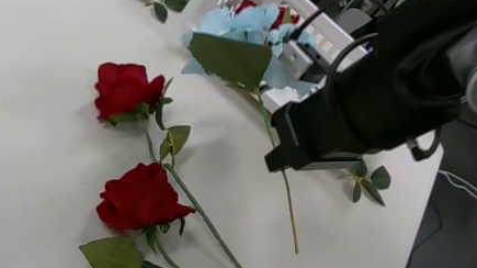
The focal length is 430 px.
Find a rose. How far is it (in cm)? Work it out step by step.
Pixel: (139, 197)
Edges: (105, 222), (170, 185)
Span in pixels = sqrt((170 - 105)^2 + (222 - 185)^2) = 75 px
Actual span ≈ 7.4 cm
Depth = focal length * actual span / span in pixels = 430 * 7.4 / 75 = 42.4 cm
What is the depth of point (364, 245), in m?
0.660
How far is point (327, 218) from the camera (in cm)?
65.5
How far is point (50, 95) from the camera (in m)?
0.523
